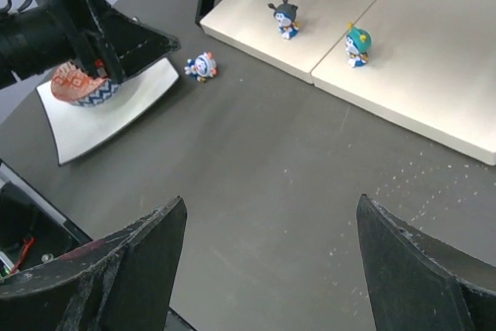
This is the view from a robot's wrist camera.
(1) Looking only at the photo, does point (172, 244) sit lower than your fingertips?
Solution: yes
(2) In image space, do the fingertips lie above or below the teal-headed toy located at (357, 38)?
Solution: below
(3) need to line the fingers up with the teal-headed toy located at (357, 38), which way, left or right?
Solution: right
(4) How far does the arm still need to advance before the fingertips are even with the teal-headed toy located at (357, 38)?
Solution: about 288 millimeters
